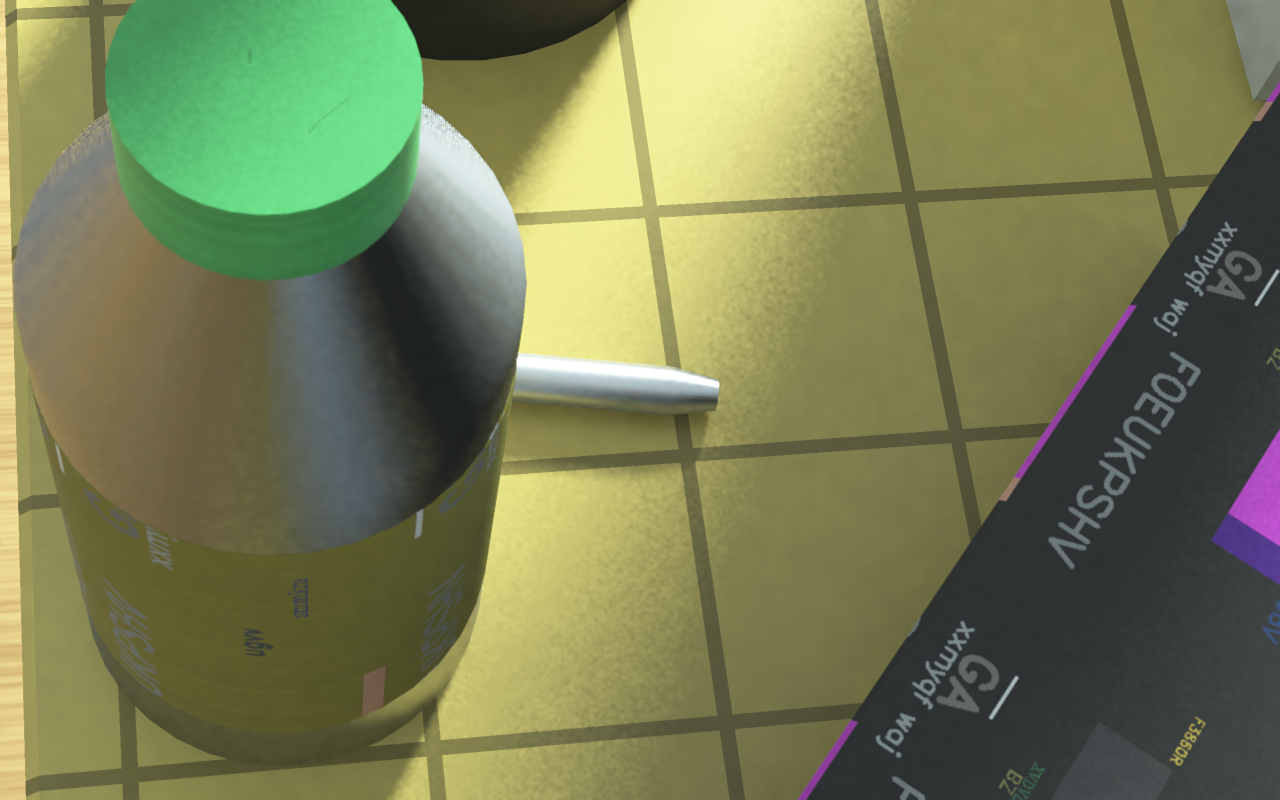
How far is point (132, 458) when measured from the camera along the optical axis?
10.32 inches

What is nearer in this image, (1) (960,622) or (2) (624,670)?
(1) (960,622)

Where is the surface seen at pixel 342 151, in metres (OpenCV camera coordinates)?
(-0.028, -0.023, 0.237)

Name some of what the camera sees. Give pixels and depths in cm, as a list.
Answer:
- plug (612, 385): 36.8 cm

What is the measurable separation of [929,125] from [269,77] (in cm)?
18.2

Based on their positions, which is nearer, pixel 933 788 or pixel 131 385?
pixel 131 385

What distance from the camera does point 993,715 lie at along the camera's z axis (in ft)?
0.956

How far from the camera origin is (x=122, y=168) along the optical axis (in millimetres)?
241

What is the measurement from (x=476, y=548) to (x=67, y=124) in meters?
0.114

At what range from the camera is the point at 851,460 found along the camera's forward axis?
1.229ft

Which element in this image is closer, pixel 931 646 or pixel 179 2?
pixel 179 2

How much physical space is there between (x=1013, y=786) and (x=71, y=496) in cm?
11.3

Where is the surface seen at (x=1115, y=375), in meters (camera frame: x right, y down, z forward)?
(0.059, -0.003, 0.312)

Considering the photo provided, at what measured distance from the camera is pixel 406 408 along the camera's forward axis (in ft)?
0.862

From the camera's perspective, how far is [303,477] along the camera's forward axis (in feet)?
0.858

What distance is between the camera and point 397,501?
0.272 m

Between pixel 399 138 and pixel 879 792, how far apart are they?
9.8 cm

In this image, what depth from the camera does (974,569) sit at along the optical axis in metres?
0.299
